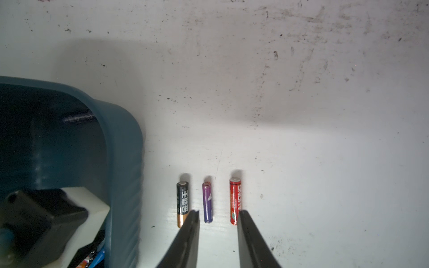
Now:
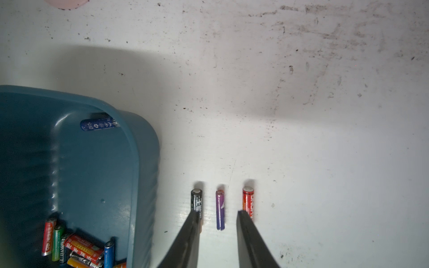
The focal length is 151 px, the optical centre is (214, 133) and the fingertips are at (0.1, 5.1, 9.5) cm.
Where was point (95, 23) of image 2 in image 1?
[75, 14]
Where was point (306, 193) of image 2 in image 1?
[295, 183]
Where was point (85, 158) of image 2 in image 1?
[68, 153]
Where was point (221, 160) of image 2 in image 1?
[208, 151]
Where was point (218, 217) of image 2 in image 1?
[205, 210]
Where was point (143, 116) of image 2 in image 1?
[125, 107]
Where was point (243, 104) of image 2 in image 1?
[228, 93]
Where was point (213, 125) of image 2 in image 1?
[197, 115]
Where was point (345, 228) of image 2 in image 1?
[337, 218]
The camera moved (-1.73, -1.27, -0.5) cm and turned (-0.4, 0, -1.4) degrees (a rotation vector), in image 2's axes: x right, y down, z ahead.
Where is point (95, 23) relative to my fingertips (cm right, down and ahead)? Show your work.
In image 1: (75, 14)
Lens distortion: small
Without the rotation = (75, 14) rotated by (0.4, 0, 1.4) degrees = (77, 9)
Parallax in x = 77 - 95 = -18 px
Pixels from centre = 77 - 214 = -137 px
Depth = (focal length * move right - pixels from centre * move ahead) / parallax = (151 * (-1.73) - (-137) * (-0.5)) / (-18) = (-261.23 - 68.5) / (-18) = -329.73 / (-18) = 18.3 cm
Right of the camera ≈ -14.6 cm
Down from the camera ≈ -12.5 cm
Offset = (right, down, depth) - fingertips = (-14.6, -12.5, 18.3) - (0.1, 5.1, 9.5) = (-14.7, -17.6, 8.8) cm
Would the fingertips close on that exact spot? no
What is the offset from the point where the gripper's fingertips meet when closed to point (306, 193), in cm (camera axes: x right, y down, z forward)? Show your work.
In image 1: (295, 183)
Lens distortion: small
Without the rotation = (295, 183) rotated by (0.4, 0, 1.4) degrees = (294, 184)
Parallax in x = 294 - 306 = -12 px
Pixels from centre = 294 - 214 = 80 px
Depth = (focal length * move right - pixels from centre * move ahead) / parallax = (151 * (-1.73) - 80 * (-0.5)) / (-12) = (-261.23 - (-40)) / (-12) = -221.23 / (-12) = 18.4 cm
Right of the camera ≈ 11.2 cm
Down from the camera ≈ 6.9 cm
Offset = (right, down, depth) - fingertips = (11.2, 6.9, 18.4) - (0.1, 5.1, 9.5) = (11.1, 1.8, 8.9) cm
Would the fingertips close on that exact spot? no
